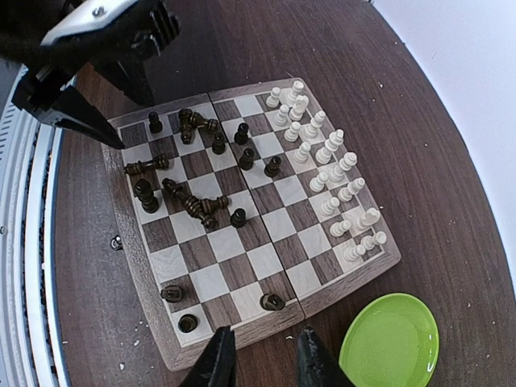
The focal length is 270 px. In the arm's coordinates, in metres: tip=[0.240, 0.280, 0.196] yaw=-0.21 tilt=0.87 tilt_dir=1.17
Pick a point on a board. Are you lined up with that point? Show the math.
Board: pixel (285, 254)
Where the gripper would land if lowered straight down: (226, 321)
Gap right in the image: about 0.056 m
Gap up in the image: about 0.068 m
Image right, in the arm's axes = (cos(yaw), sin(yaw)) = (cos(-0.21), sin(-0.21)) = (0.978, -0.208)
Image up, in the arm's axes = (-sin(yaw), cos(yaw)) = (0.208, 0.978)
Move = gap right * image right + gap up * image up = 0.056 * (0.978, -0.208) + 0.068 * (0.208, 0.978) = (0.069, 0.055) m
Target = tip + move = (0.240, 0.280) + (0.069, 0.055) = (0.309, 0.335) m
Distance to move = sqrt(0.069^2 + 0.055^2) = 0.088 m
Lined up (within 0.02 m)? 0.088 >= 0.02, so no
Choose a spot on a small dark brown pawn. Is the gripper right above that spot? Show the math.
Small dark brown pawn: pixel (271, 169)
Where the gripper would land if lowered straight down: (226, 321)
Gap right in the image: about 0.039 m
Gap up in the image: about 0.156 m
Image right, in the arm's axes = (cos(yaw), sin(yaw)) = (cos(-0.21), sin(-0.21)) = (0.978, -0.208)
Image up, in the arm's axes = (-sin(yaw), cos(yaw)) = (0.208, 0.978)
Move = gap right * image right + gap up * image up = 0.039 * (0.978, -0.208) + 0.156 * (0.208, 0.978) = (0.071, 0.144) m
Target = tip + move = (0.240, 0.280) + (0.071, 0.144) = (0.311, 0.424) m
Distance to move = sqrt(0.071^2 + 0.144^2) = 0.161 m
Lined up (within 0.02 m)? 0.161 >= 0.02, so no
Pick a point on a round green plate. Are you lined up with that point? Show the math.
Round green plate: pixel (389, 350)
Where the gripper would land if lowered straight down: (226, 321)
Gap right in the image: about 0.192 m
Gap up in the image: about -0.051 m
Image right, in the arm's axes = (cos(yaw), sin(yaw)) = (cos(-0.21), sin(-0.21)) = (0.978, -0.208)
Image up, in the arm's axes = (-sin(yaw), cos(yaw)) = (0.208, 0.978)
Move = gap right * image right + gap up * image up = 0.192 * (0.978, -0.208) + (-0.051) * (0.208, 0.978) = (0.177, -0.090) m
Target = tip + move = (0.240, 0.280) + (0.177, -0.090) = (0.417, 0.190) m
Distance to move = sqrt(0.177^2 + (-0.090)^2) = 0.199 m
Lined up (within 0.02 m)? 0.199 >= 0.02, so no
